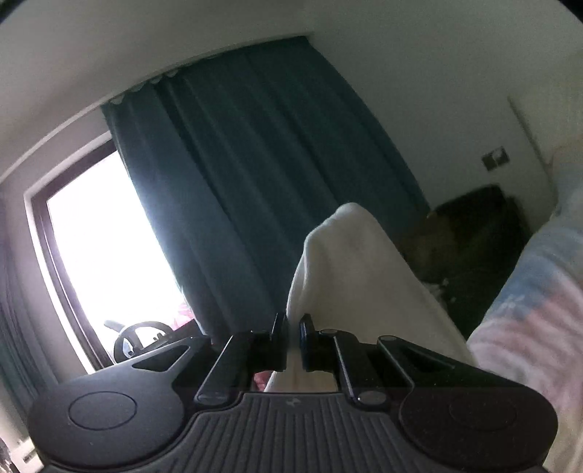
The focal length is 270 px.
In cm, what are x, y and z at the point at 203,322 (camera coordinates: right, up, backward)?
(-43.1, -32.9, -120.2)

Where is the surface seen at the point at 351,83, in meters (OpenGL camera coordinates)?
(0.385, 1.165, -1.564)

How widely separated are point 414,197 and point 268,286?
105.7 cm

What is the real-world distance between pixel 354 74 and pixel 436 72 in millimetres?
628

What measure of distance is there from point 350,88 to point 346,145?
0.49 m

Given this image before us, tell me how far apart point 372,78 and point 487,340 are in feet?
5.27

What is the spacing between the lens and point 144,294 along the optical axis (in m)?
1.34

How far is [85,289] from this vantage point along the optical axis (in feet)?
4.15

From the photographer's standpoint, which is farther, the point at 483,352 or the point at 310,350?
the point at 483,352

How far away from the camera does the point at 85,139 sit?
1.23m

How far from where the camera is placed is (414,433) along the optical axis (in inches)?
1.75

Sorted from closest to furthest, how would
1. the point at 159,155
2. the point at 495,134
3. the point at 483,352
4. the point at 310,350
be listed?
the point at 310,350 → the point at 483,352 → the point at 495,134 → the point at 159,155

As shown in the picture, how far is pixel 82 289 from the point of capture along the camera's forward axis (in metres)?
1.26

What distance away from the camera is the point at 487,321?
1.547ft

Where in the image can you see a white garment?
(349,269)

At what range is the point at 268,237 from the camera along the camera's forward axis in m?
1.35

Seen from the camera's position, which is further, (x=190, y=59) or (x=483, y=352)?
(x=190, y=59)

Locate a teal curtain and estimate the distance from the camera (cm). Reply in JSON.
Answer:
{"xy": [247, 174], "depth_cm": 136.3}

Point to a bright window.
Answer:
[106,247]

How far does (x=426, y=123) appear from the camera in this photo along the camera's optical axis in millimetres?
1280
